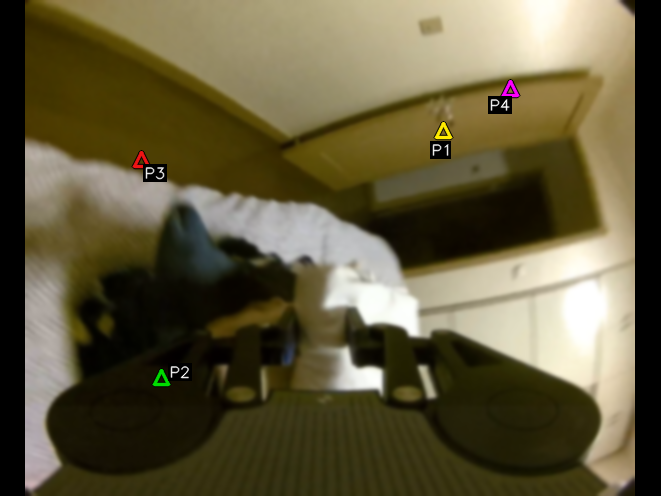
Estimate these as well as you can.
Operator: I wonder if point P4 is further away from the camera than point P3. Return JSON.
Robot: {"estimate": true}
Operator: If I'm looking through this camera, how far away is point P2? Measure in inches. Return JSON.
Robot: {"estimate_in": 2.4}
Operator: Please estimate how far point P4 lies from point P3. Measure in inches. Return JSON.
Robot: {"estimate_in": 66.6}
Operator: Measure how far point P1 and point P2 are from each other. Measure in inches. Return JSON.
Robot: {"estimate_in": 68.4}
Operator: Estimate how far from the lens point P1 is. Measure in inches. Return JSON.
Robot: {"estimate_in": 57.6}
